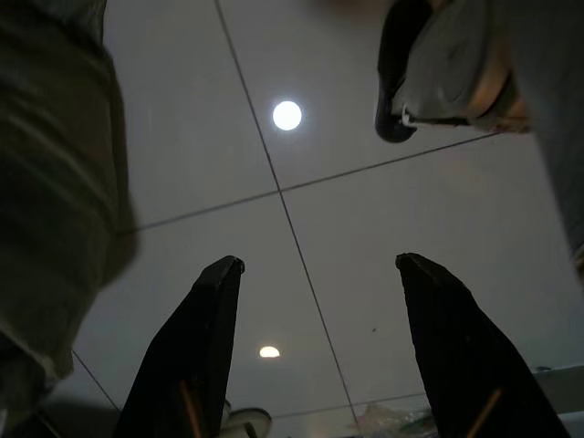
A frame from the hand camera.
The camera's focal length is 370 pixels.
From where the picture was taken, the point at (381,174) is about 64.9 cm away.
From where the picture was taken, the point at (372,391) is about 86.7 cm away.
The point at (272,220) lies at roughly 68.8 cm from the camera.
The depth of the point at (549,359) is 83.8 cm.
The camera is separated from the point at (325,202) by 67.2 cm.
